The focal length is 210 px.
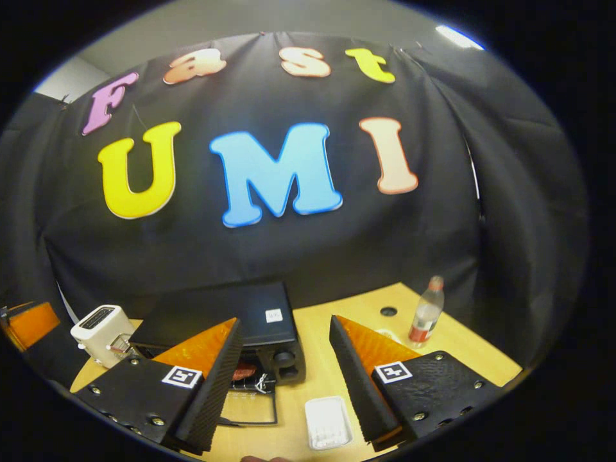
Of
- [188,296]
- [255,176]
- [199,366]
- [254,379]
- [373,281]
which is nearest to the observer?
[199,366]

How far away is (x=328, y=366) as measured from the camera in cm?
36.8

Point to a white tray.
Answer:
(327, 422)

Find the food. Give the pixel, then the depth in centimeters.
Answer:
(244, 371), 29.0 centimeters

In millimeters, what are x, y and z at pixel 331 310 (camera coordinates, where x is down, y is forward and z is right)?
(272, 583, 78)

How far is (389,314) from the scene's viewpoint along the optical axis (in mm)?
514

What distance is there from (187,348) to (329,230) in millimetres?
528

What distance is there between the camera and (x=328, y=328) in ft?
1.654

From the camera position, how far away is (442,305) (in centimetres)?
34.0

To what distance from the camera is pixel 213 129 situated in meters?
0.473

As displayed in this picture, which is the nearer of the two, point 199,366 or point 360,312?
point 199,366

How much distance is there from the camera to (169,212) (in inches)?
18.87

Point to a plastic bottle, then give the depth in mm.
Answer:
[425,319], 342 mm

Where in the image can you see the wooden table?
(465, 359)

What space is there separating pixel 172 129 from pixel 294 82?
1.385 ft

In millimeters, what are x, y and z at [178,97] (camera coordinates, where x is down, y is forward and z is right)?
(-495, 417, -386)

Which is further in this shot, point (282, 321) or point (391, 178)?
point (391, 178)

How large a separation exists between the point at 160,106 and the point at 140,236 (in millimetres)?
483

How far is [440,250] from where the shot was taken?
0.676m

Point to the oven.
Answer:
(228, 317)

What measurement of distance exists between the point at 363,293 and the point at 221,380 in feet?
2.102

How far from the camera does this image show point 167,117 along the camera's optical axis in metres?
0.423
